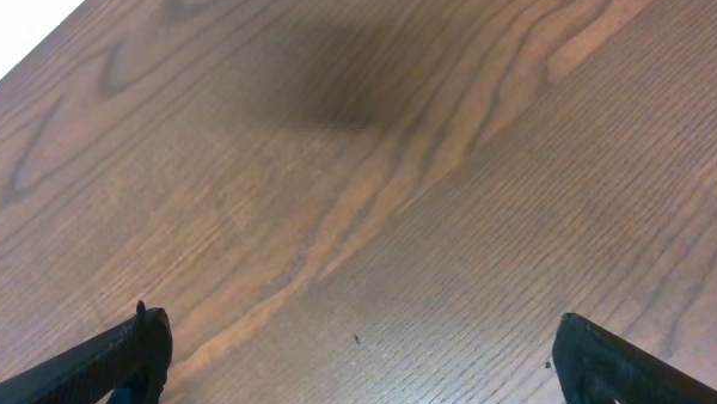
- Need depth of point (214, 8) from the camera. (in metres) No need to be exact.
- Approx. 0.34 metres.
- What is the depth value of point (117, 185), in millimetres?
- Approx. 334 millimetres.
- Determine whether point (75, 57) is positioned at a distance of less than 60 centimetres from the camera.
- Yes.
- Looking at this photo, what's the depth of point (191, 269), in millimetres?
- Approx. 311 millimetres.
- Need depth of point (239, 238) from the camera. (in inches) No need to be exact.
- Approx. 12 inches.
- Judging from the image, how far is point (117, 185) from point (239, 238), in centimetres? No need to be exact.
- Approx. 12 centimetres.
